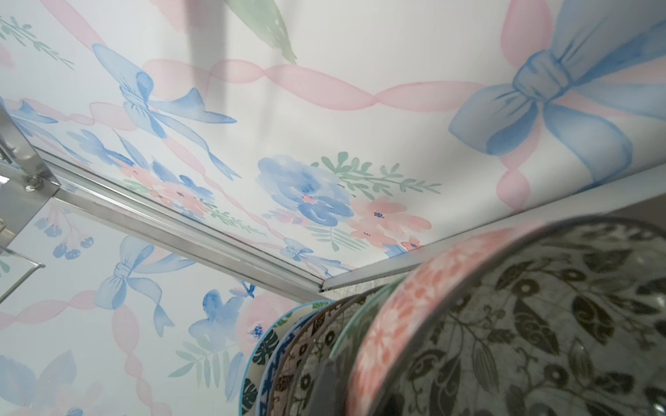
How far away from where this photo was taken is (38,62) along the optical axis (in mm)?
402

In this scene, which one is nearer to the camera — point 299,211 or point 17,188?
point 17,188

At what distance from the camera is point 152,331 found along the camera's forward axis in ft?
2.285

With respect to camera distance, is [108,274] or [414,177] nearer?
[414,177]

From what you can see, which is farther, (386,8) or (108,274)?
(108,274)

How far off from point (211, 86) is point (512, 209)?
29.7 cm

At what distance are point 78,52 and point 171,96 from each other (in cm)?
10.2

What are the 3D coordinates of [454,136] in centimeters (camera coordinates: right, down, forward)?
(9.2, -5.1, 23.8)

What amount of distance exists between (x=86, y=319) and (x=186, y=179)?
0.350 meters

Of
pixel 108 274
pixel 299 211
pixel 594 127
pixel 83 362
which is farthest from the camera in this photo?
pixel 108 274

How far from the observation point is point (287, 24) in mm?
215

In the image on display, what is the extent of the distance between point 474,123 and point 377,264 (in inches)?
13.38

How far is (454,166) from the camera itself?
267mm

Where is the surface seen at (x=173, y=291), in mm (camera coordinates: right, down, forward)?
(-339, 166, 728)

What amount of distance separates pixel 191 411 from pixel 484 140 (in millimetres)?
733

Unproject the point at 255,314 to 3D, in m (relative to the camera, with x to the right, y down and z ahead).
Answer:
(-0.176, 0.227, 0.770)

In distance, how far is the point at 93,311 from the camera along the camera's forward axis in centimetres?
67.3

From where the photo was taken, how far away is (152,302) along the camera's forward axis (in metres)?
0.710

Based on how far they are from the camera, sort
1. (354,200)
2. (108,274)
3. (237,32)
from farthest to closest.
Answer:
(108,274) → (354,200) → (237,32)

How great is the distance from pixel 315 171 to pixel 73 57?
11.15 inches

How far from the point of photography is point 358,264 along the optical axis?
58.6 centimetres

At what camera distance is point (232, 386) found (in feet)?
2.352

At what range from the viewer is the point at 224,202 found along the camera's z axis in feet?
1.933
